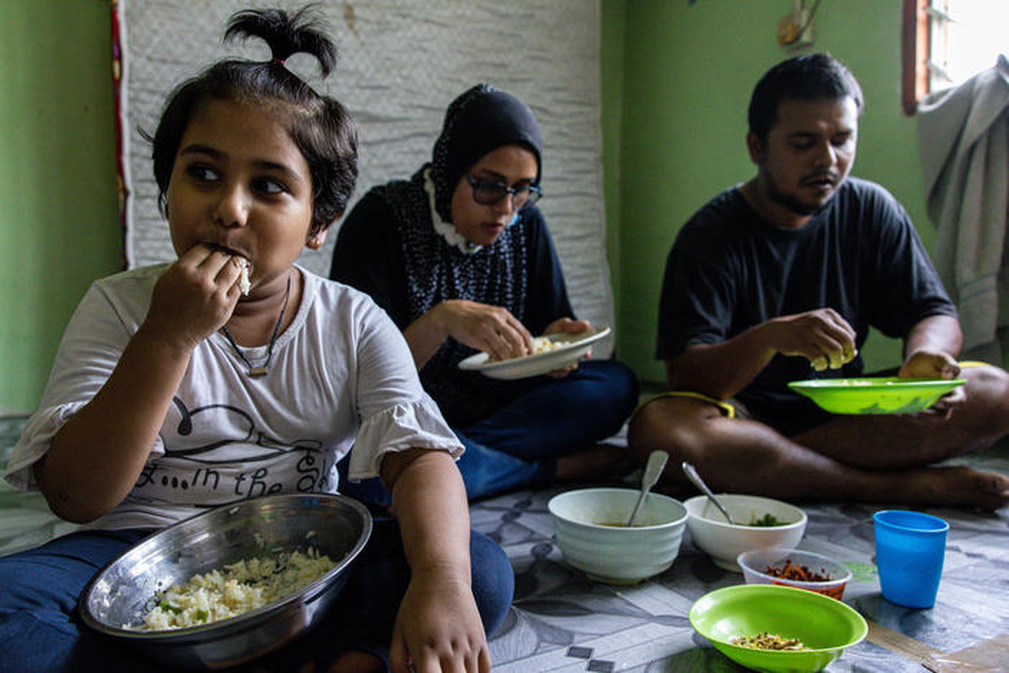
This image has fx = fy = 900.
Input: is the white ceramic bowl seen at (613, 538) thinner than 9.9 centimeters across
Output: no
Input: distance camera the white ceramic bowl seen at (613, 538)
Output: It's roughly 106.8 centimeters from the lens.
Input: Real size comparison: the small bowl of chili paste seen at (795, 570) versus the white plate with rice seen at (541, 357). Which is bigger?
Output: The white plate with rice is bigger in reality.
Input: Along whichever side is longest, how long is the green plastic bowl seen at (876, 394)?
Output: I make the green plastic bowl seen at (876, 394) about 23.6 centimeters.
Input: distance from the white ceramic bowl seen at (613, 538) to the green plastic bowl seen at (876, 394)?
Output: That's roughly 41.4 centimeters.
